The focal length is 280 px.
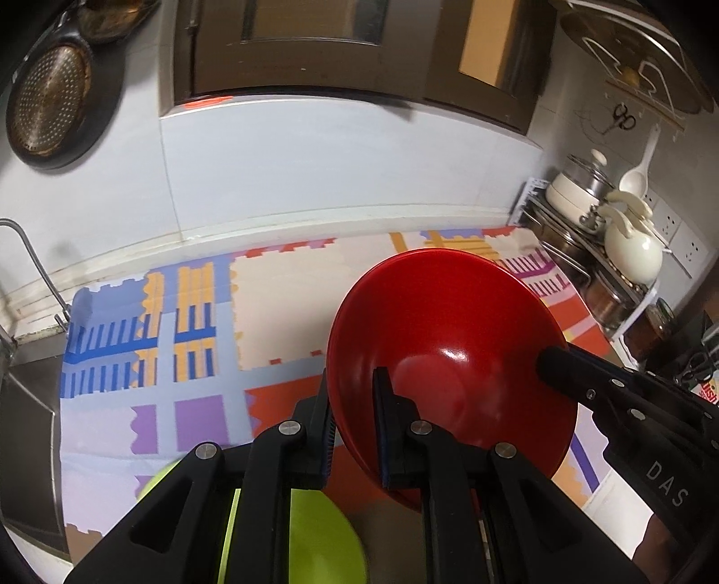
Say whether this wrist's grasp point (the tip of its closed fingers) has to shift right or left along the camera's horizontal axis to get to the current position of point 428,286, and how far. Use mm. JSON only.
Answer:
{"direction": "right", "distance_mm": 36}

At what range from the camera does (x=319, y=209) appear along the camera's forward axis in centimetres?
42.5

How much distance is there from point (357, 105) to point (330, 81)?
0.177 feet

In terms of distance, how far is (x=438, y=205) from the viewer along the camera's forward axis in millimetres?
509

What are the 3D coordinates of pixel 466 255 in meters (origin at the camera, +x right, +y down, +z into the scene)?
(0.054, -0.025, 0.126)

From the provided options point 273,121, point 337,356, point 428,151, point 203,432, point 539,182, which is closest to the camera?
point 337,356

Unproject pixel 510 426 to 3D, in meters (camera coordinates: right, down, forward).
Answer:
(0.078, 0.061, 0.114)

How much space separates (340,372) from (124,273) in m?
0.446

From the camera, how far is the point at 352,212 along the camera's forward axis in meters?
0.450

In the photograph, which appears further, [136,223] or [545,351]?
[136,223]

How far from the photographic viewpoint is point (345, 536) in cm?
16.9

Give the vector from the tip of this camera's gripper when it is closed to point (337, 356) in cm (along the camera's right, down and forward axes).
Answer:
(-0.6, -1.8, -3.8)

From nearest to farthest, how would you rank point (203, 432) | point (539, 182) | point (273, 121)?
1. point (203, 432)
2. point (273, 121)
3. point (539, 182)

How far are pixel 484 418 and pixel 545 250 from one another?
0.555m

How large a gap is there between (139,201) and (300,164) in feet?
0.809

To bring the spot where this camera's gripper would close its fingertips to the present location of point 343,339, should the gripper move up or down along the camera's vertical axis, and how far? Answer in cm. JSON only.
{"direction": "up", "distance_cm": 2.2}

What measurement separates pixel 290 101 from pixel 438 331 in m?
0.334

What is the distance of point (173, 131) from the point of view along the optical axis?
241 millimetres

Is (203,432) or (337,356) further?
(203,432)

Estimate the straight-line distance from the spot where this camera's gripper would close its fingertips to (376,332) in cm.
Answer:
2.4

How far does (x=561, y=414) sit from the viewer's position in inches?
3.62

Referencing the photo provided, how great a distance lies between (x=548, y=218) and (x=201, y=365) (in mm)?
691

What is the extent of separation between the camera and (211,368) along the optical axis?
282mm

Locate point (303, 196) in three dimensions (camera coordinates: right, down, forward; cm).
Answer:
(-8.1, -16.9, 39.6)

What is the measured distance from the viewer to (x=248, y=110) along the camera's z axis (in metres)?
0.265

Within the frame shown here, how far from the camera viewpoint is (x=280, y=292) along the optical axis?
37.0 centimetres

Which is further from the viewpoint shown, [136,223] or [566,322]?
[566,322]
